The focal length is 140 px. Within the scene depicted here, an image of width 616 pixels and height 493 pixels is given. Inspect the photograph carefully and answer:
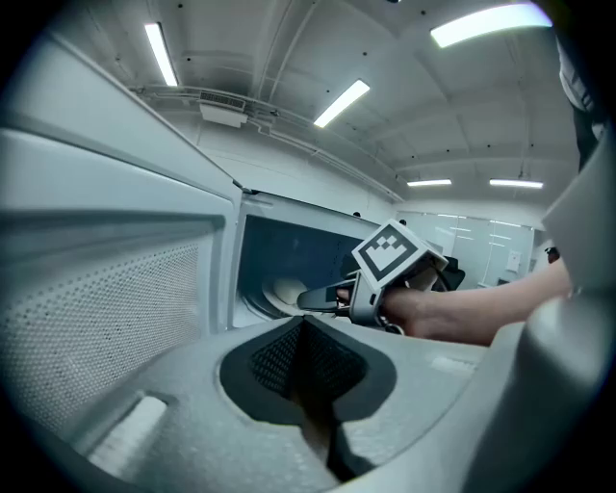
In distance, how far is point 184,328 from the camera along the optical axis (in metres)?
0.09

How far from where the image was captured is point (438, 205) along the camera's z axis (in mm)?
3452

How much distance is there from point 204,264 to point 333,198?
4075mm

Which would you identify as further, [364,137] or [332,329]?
[364,137]

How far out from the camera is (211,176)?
0.09 m

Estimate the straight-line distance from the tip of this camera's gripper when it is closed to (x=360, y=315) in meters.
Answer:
0.06

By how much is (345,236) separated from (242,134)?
12.870 feet

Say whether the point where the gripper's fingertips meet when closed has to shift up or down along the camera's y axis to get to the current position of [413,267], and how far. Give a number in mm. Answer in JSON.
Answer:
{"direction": "up", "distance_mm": 32}

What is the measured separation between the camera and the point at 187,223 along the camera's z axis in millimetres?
86

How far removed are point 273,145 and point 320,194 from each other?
1699mm

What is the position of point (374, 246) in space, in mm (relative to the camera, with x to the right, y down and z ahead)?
(78, 1, 156)

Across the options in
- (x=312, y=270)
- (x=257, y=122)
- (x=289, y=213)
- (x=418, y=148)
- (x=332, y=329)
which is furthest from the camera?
(x=418, y=148)

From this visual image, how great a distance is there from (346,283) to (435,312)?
104 millimetres

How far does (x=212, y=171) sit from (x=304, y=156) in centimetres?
397.3

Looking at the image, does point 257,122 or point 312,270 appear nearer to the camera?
point 312,270

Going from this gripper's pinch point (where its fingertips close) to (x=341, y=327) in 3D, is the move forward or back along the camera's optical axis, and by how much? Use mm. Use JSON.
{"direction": "back", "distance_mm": 25}

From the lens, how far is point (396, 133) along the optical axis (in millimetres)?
2668

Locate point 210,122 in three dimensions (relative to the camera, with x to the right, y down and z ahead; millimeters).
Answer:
(-2214, -2829, 2402)

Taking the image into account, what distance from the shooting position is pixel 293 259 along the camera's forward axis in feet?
1.59

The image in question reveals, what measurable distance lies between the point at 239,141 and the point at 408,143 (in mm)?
4178

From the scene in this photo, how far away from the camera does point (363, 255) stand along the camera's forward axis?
0.530ft

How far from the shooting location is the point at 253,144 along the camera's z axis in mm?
2912

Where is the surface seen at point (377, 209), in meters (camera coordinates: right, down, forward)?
(2.405, -1.195, 4.533)

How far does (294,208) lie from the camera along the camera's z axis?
0.20 meters

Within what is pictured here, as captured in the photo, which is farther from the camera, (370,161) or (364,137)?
(370,161)

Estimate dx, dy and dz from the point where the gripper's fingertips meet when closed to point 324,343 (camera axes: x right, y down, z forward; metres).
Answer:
(0.003, 0.006, -0.033)

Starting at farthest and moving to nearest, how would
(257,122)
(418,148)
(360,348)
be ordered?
1. (418,148)
2. (257,122)
3. (360,348)
